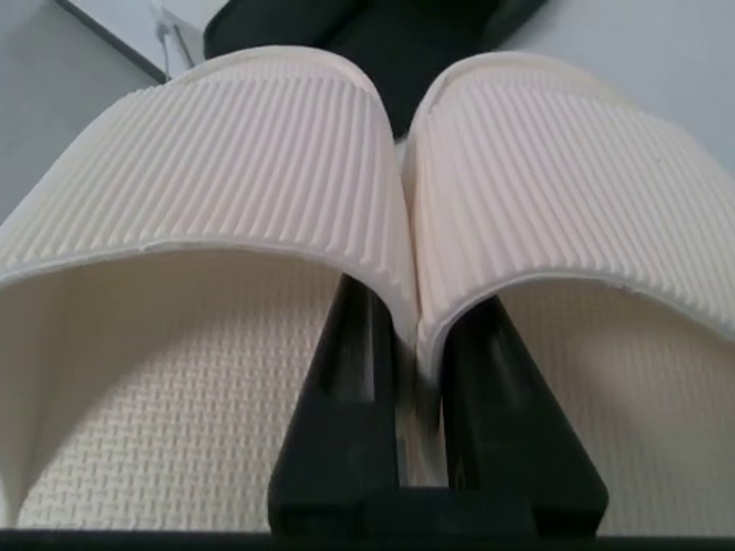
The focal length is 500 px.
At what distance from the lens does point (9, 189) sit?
1345 millimetres

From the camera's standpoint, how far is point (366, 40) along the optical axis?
1.136ft

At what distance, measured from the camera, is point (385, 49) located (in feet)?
1.127

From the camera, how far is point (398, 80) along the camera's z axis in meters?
0.335

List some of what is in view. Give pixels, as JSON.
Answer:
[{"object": "cream slippers", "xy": [270, 169]}]
